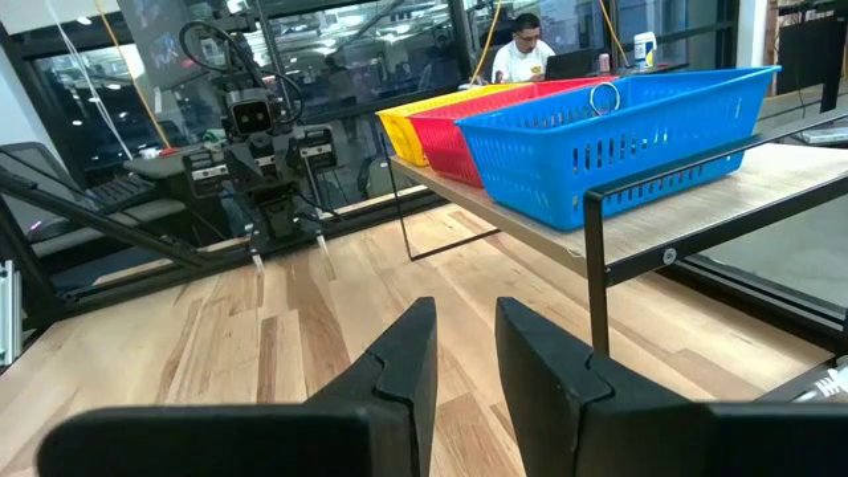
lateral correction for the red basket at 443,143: left by 0.4 centimetres
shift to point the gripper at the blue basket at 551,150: right by 4.3 centimetres / up by 2.5 centimetres
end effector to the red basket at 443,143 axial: 26.7 centimetres
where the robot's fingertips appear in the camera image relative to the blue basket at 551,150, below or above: below
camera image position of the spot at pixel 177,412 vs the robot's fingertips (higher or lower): lower
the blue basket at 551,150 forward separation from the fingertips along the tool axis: 10.4 centimetres
